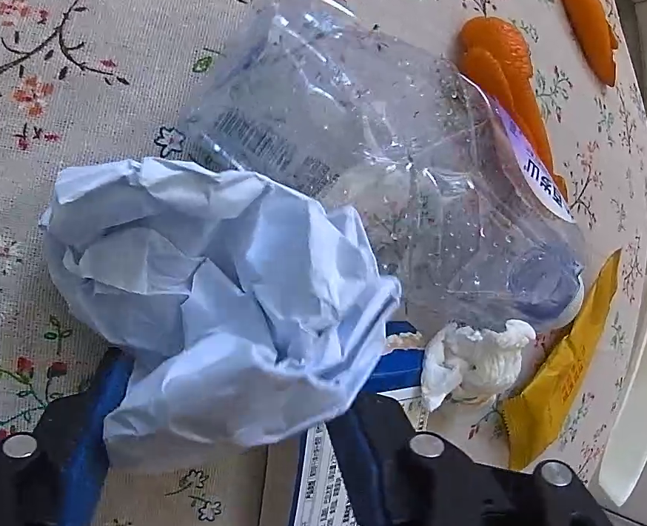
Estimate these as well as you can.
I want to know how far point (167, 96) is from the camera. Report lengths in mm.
Approximately 122 millimeters
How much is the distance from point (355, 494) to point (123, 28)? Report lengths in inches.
Approximately 5.4 inches
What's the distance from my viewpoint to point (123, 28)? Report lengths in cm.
Approximately 11.3 centimeters
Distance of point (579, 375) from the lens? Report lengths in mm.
Approximately 249 millimeters
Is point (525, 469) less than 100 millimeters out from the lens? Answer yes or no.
No
